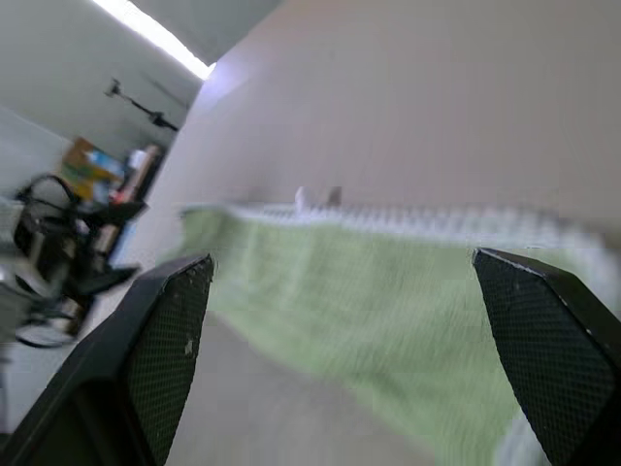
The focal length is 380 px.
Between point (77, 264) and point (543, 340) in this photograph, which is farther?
point (77, 264)

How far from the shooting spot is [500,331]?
0.088 metres

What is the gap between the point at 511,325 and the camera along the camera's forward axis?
0.082m

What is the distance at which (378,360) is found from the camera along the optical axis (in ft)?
0.654

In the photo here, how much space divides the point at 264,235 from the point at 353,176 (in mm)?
103

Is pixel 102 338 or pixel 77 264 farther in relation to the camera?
pixel 77 264

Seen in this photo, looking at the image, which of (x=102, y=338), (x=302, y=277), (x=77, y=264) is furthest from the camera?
(x=77, y=264)

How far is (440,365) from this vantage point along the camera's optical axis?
0.563 feet

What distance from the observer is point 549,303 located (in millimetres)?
69

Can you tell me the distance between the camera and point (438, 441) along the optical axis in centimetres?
15.9

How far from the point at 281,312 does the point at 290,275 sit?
0.028 metres

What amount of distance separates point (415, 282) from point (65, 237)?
0.323 meters

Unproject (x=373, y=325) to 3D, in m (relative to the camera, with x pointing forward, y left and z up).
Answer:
(0.211, -0.037, -0.051)

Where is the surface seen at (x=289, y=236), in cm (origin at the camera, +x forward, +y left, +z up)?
(31.1, 1.3, -0.3)

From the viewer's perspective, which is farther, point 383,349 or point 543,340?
point 383,349

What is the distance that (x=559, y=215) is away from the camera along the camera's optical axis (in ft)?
0.521

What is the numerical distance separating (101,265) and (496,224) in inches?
13.71

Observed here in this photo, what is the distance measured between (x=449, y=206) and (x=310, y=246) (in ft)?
0.367

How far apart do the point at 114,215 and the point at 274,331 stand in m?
0.221

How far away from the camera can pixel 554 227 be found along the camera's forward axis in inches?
6.24

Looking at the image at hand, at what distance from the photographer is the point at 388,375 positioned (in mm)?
191

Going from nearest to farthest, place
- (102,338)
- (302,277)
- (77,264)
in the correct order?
(102,338) < (302,277) < (77,264)

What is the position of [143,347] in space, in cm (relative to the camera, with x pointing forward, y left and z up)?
(6.1, 2.6, -1.8)
